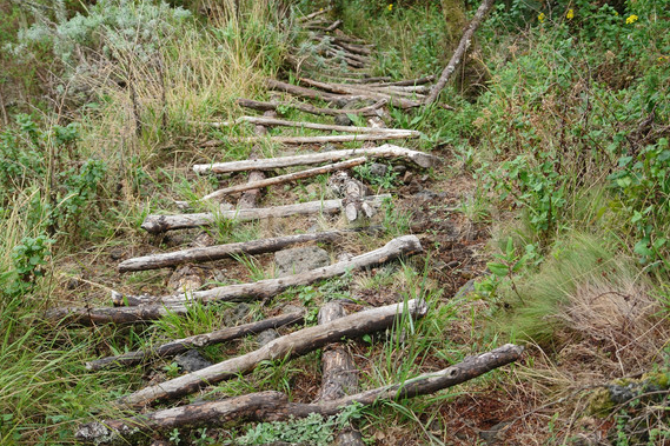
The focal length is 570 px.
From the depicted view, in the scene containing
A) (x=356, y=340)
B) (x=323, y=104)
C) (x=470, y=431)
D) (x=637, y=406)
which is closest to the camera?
(x=637, y=406)

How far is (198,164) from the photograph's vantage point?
6234mm

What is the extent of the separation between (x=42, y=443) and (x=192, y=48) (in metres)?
6.08

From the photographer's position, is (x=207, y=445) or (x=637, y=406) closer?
(x=637, y=406)

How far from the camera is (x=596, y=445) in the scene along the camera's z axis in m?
2.46

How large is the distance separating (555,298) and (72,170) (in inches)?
156

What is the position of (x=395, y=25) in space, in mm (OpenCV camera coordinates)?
(1078, -3552, 10114)

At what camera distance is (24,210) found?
466 cm

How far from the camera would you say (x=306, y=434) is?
2.86 metres

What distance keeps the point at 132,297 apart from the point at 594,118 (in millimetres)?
3692

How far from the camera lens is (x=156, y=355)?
3584 millimetres

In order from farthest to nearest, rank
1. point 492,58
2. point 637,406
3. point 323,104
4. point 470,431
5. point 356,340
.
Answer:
point 323,104, point 492,58, point 356,340, point 470,431, point 637,406

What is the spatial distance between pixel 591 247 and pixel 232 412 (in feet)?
7.62

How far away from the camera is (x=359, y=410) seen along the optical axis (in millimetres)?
2927

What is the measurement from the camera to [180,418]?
9.72 feet

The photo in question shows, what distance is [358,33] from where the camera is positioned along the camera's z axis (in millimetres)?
11199

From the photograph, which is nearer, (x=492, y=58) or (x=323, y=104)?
(x=492, y=58)

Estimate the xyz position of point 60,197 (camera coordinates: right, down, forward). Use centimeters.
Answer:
(-236, -22, 487)

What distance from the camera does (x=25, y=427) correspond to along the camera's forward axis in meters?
2.82

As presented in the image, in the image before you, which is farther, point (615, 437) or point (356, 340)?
point (356, 340)

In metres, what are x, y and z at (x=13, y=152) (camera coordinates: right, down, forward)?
(-2.95, -0.65, 5.18)

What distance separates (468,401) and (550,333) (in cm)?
65

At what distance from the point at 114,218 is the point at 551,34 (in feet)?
17.2
